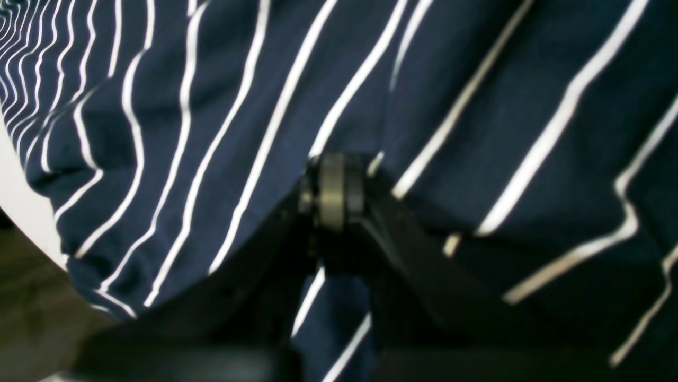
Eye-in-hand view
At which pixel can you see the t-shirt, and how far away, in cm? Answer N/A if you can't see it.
[476, 106], 9.8 cm
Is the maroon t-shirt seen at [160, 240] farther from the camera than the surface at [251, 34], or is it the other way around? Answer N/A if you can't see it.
N/A
